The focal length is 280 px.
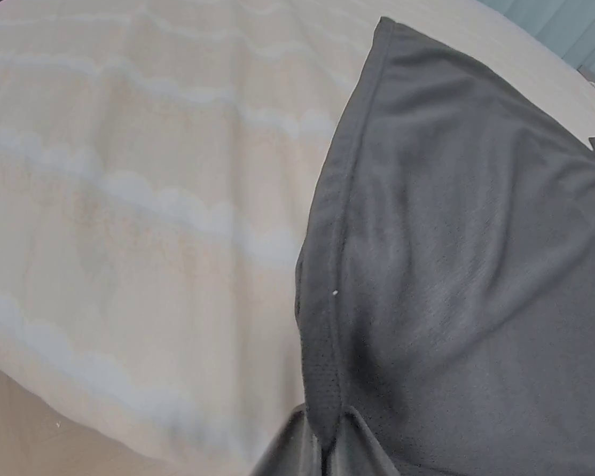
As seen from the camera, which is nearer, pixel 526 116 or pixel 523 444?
pixel 523 444

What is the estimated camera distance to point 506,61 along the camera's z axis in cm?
37.1

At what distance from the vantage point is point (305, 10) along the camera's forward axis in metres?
0.26

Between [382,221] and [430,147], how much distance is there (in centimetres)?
7.9

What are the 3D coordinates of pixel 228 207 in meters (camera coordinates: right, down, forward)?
(-0.031, -0.014, 0.125)

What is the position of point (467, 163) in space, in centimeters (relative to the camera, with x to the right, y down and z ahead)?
(11.5, -5.3, 16.8)

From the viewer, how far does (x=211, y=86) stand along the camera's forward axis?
165 mm

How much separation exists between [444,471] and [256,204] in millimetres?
152

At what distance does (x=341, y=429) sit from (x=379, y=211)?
9.7 centimetres

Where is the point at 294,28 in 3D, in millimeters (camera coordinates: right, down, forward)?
(-6, -189, 221)

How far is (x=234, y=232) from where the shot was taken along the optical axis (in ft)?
0.39

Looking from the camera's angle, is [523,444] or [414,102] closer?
[523,444]

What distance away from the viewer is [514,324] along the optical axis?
116 millimetres

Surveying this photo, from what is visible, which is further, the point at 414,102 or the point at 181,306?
the point at 414,102

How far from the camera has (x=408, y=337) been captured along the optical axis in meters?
0.10

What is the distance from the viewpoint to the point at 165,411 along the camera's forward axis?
0.283 ft

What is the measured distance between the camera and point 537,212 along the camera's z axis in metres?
0.17

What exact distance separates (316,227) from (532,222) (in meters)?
0.16

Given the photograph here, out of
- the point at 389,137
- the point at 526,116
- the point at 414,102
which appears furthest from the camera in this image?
the point at 526,116

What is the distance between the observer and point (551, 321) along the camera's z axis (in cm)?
11.9

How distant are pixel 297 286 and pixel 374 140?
0.330 ft

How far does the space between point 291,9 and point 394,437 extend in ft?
1.17

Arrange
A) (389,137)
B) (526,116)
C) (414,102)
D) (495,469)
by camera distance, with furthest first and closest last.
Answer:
1. (526,116)
2. (414,102)
3. (389,137)
4. (495,469)
